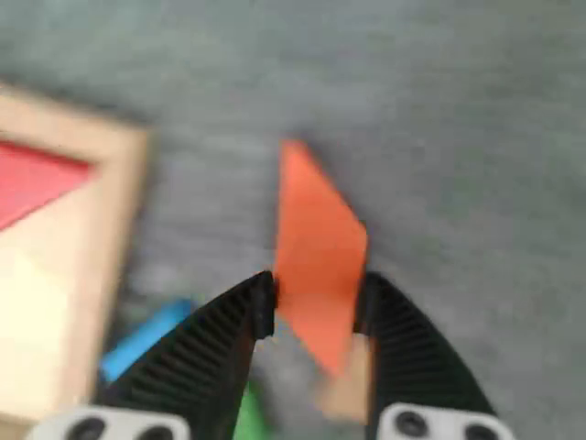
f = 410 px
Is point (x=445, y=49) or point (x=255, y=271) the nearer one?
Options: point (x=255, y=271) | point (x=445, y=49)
point (x=445, y=49)
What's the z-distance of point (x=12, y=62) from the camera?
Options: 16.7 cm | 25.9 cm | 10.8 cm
10.8 cm
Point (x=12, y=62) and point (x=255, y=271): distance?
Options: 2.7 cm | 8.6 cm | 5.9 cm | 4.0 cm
8.6 cm
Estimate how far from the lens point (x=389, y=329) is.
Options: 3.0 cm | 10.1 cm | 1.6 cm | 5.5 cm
10.1 cm
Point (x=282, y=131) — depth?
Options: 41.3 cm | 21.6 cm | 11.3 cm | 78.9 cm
11.3 cm
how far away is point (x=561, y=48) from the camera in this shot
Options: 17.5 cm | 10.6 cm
10.6 cm
